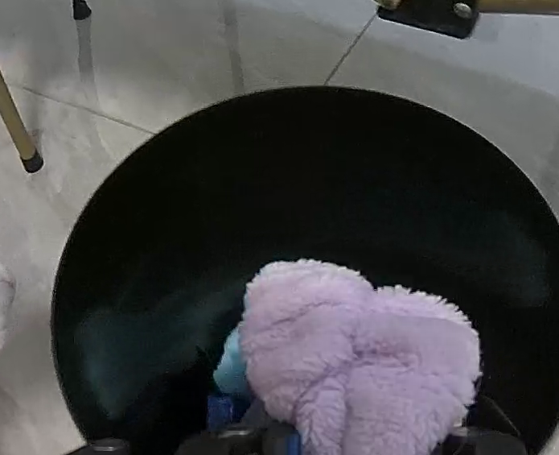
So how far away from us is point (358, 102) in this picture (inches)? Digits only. 11.5
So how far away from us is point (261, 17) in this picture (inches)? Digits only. 30.5
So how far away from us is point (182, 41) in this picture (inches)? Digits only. 29.7
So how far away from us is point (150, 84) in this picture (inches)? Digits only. 28.0
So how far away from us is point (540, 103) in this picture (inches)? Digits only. 26.1
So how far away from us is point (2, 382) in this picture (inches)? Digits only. 19.9
